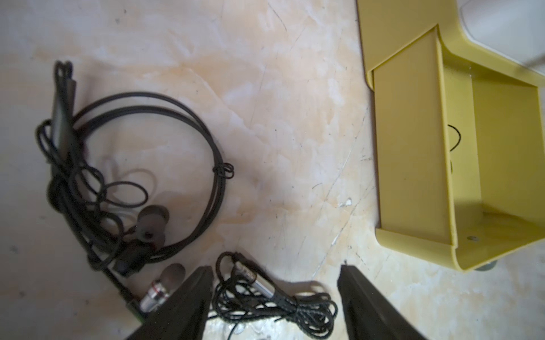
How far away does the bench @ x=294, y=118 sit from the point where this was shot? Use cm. 15.4cm
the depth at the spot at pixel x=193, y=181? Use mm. 118mm
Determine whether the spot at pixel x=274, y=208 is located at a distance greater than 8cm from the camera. yes
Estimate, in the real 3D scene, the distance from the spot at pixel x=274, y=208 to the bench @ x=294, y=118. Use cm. 6.8cm
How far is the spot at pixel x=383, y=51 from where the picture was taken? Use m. 0.170m
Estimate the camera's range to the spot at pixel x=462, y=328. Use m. 0.213m
